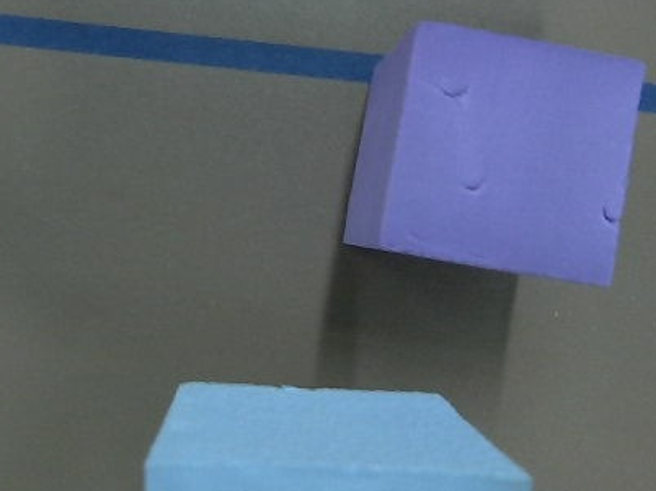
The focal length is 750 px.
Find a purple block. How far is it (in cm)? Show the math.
Position in the image: (496, 141)
Edges: (476, 264), (515, 37)
Span in pixels = sqrt((515 - 476)^2 + (264 - 37)^2) = 230 px
Actual span ≈ 5.9 cm
Distance from the camera = focal length * actual span / span in pixels = 750 * 5.9 / 230 = 19.2 cm
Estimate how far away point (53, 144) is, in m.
0.25
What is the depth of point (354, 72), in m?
0.25
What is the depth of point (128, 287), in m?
0.25
